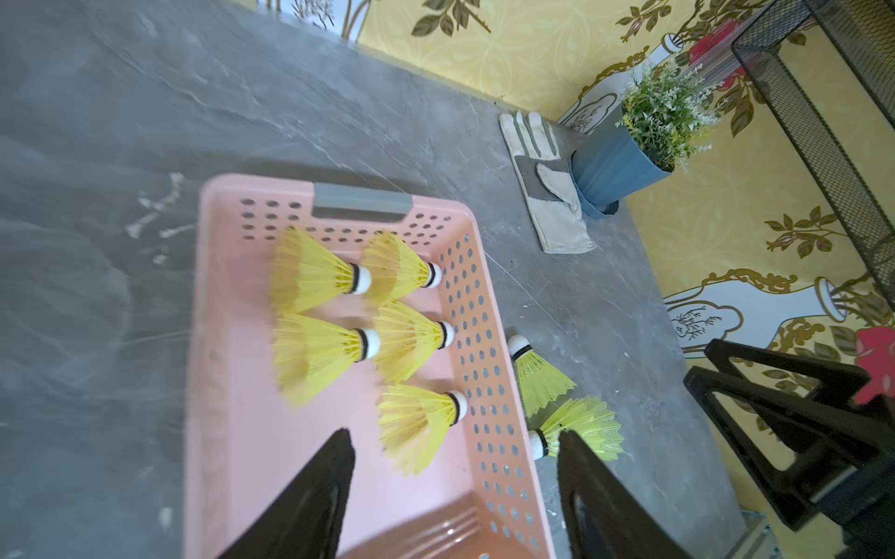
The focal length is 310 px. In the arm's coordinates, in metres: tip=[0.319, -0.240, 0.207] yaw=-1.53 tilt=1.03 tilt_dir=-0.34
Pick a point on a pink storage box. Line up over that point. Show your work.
Pink storage box: pixel (467, 509)
Going straight down, the gripper lands at: (321, 438)
Gap right in the picture ≈ 0.138 m
Gap up in the picture ≈ -0.057 m
Picture right, in the arm's axes = (cos(yaw), sin(yaw)) = (cos(-1.53), sin(-1.53)) = (0.041, -0.999)
Picture up, in the arm's axes = (-sin(yaw), cos(yaw)) = (0.999, 0.041)
Move = gap right × picture right + gap up × picture up = 0.138 × (0.041, -0.999) + (-0.057) × (0.999, 0.041) = (-0.051, -0.140) m
Goal = tip + move = (0.319, -0.240) + (-0.051, -0.140) = (0.268, -0.380) m
Distance to move = √((-0.051)² + (-0.140)²) = 0.149 m
Lined up already (within 0.02 m)? 0.149 ≥ 0.02, so no
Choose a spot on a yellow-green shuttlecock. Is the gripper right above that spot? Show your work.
Yellow-green shuttlecock: pixel (411, 336)
Going straight down, the gripper lands at: (321, 438)
Gap right in the picture ≈ 0.056 m
Gap up in the picture ≈ 0.075 m
Picture right, in the arm's axes = (cos(yaw), sin(yaw)) = (cos(-1.53), sin(-1.53)) = (0.041, -0.999)
Picture up, in the arm's axes = (-sin(yaw), cos(yaw)) = (0.999, 0.041)
Move = gap right × picture right + gap up × picture up = 0.056 × (0.041, -0.999) + 0.075 × (0.999, 0.041) = (0.077, -0.053) m
Goal = tip + move = (0.319, -0.240) + (0.077, -0.053) = (0.396, -0.293) m
Distance to move = √(0.077² + (-0.053)²) = 0.093 m
Lined up (within 0.02 m)? 0.093 ≥ 0.02, so no
